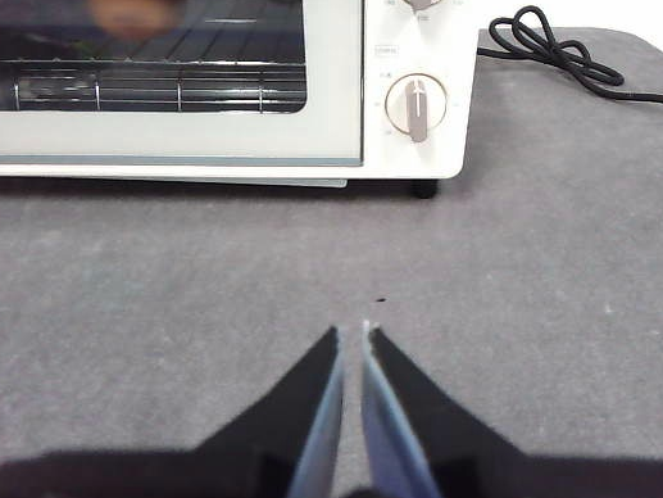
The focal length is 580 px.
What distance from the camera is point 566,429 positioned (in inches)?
9.86

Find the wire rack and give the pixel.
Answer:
(145, 87)

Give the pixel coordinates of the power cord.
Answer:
(580, 62)

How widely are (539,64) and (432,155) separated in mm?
344

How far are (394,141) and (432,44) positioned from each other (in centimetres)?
6.4

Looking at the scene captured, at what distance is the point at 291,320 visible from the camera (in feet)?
1.006

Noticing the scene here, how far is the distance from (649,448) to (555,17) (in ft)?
2.037

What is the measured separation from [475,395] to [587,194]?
21.4 centimetres

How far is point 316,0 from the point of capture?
0.311 m

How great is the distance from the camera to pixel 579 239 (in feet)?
1.193

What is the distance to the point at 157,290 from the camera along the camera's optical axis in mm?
327

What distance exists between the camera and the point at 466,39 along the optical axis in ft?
1.040

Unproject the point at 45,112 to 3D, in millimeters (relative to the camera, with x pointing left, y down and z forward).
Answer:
(173, -83, 358)

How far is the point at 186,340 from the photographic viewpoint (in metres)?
0.295

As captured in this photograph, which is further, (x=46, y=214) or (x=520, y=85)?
(x=520, y=85)

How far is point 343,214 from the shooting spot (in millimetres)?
387

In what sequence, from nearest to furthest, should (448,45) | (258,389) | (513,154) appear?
(258,389), (448,45), (513,154)

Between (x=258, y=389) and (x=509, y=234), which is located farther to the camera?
(x=509, y=234)

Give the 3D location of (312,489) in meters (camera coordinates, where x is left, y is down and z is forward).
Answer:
(0.003, 0.035, 0.087)
